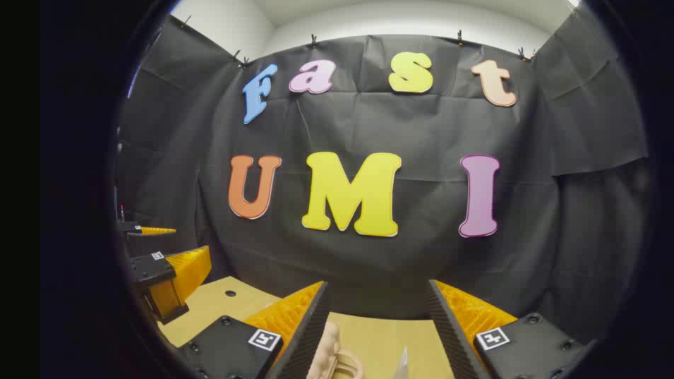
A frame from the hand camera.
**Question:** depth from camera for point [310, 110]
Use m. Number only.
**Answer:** 0.913

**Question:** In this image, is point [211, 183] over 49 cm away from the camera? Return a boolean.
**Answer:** true

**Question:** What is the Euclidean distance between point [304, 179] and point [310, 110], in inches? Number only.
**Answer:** 13.7

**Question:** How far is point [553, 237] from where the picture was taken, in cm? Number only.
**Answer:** 55.6

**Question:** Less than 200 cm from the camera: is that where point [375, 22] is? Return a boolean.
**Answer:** true

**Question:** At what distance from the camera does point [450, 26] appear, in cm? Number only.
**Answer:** 84.7

